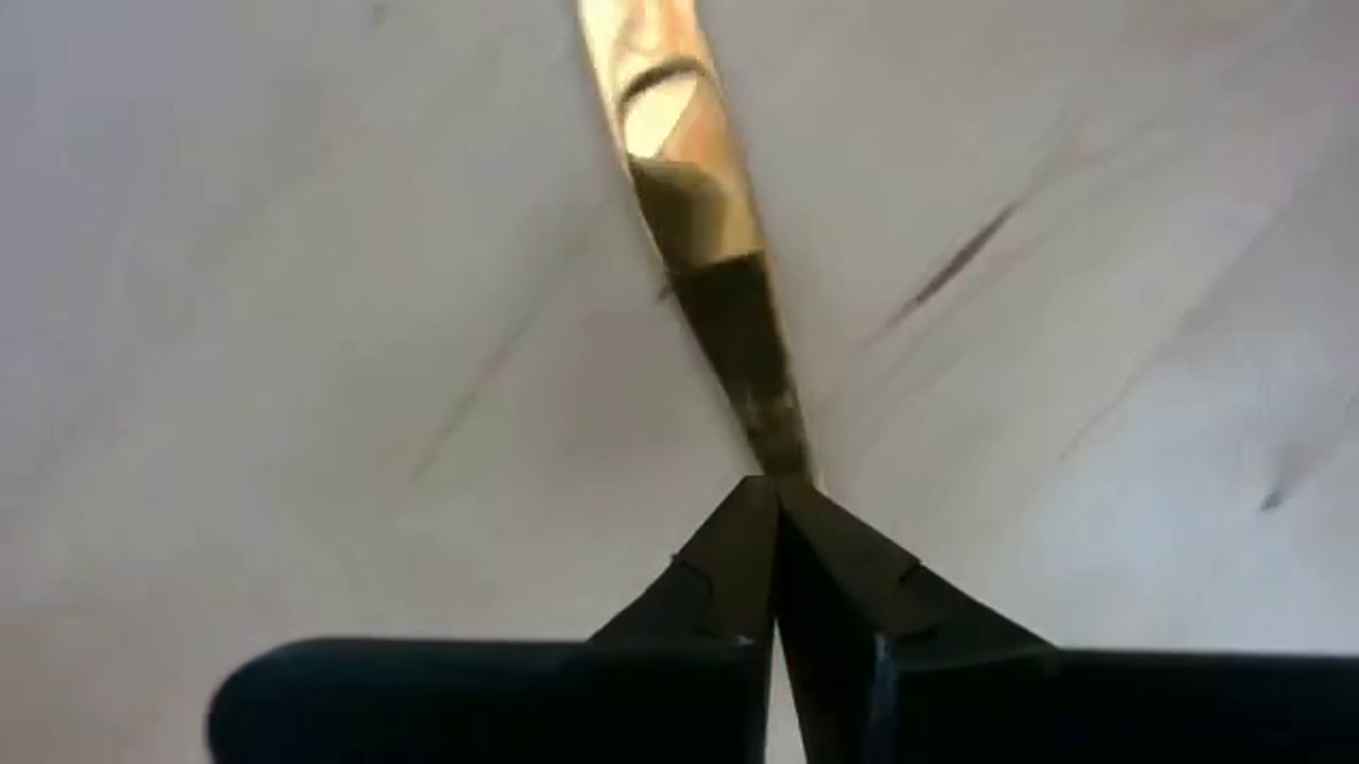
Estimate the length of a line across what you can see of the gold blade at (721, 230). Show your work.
Physical size ≈ 1.8 cm
Endpoints: (657, 249), (757, 220)
Size in the image = sqrt((757 - 657)^2 + (249 - 220)^2) = 104 px
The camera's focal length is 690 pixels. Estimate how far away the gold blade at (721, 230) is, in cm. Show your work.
Depth = focal length * physical size / size in the image = 690 * 1.8 / 104 = 11.9 cm
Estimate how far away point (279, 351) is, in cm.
11.1
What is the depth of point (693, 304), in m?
0.119
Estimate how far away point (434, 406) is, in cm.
11.7
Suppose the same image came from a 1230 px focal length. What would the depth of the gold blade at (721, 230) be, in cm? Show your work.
Depth = focal length * physical size / size in the image = 1230 * 1.8 / 104 = 21.3 cm
